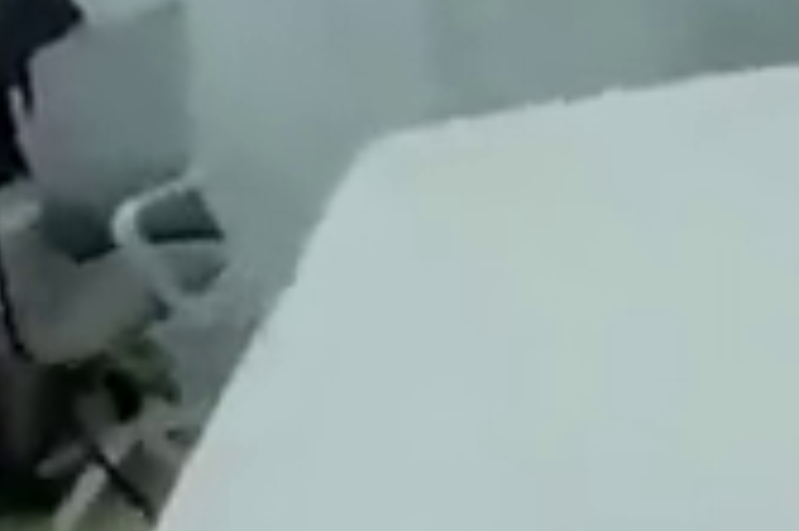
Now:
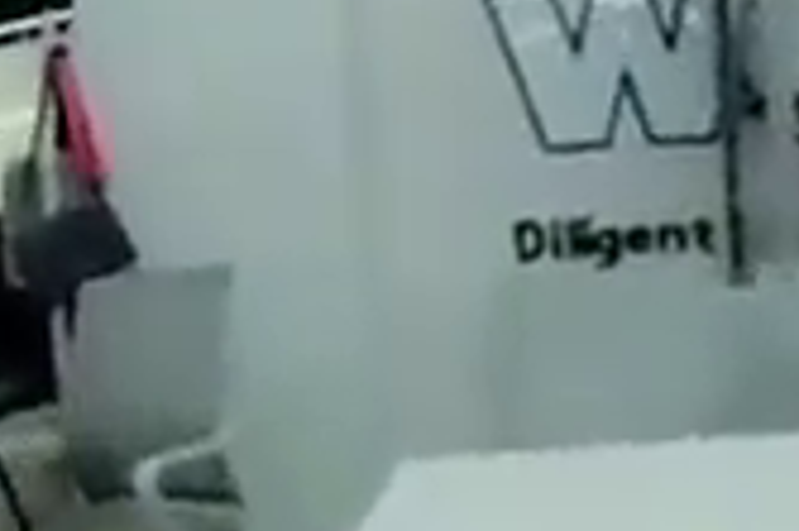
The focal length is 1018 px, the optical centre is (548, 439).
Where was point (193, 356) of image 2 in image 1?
[155, 99]
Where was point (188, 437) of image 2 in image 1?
[161, 178]
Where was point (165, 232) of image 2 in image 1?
out of view
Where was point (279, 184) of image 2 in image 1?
out of view
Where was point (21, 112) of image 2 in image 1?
out of view
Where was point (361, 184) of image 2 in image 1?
out of view
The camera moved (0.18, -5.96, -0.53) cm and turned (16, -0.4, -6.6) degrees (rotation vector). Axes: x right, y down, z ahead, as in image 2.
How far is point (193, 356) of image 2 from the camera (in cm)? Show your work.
Same point in image 1: (155, 99)
Lens distortion: too large to triangulate
Estimated depth ~ 194.8 cm
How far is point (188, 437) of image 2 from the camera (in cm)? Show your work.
Same point in image 1: (161, 178)
Lens distortion: too large to triangulate
Estimated depth ~ 193.6 cm
